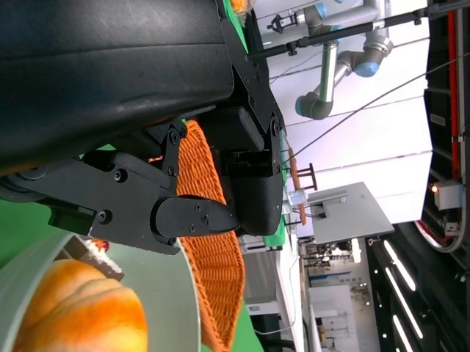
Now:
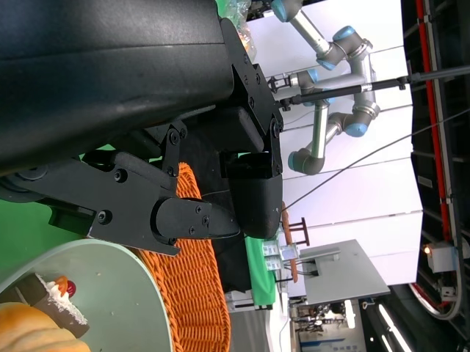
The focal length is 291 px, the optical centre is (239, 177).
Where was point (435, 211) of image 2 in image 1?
[446, 150]
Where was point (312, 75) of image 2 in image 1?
[320, 11]
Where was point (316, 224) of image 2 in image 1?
[324, 168]
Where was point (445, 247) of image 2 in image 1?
[453, 185]
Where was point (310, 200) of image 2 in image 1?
[318, 144]
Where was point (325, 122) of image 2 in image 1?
[334, 63]
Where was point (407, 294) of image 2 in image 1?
[411, 230]
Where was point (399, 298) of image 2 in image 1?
[403, 235]
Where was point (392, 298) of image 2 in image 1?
[397, 235]
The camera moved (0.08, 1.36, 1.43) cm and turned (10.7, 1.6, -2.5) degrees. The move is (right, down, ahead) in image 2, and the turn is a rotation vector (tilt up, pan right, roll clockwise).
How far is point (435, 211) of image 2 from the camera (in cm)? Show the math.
In image 1: (446, 150)
Lens distortion: small
Without the rotation = (446, 150) rotated by (-10.7, -1.6, 2.5) degrees = (434, 213)
Disparity in y = 213 - 211 = 2 px, too small to triangulate
Depth ~ 396.9 cm
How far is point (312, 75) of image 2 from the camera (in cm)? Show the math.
In image 1: (320, 11)
Lens distortion: small
Without the rotation = (320, 11) rotated by (-10.7, -1.6, 2.5) degrees = (311, 81)
Disparity in y = 81 - 75 = 6 px, too small to triangulate
Depth ~ 140.7 cm
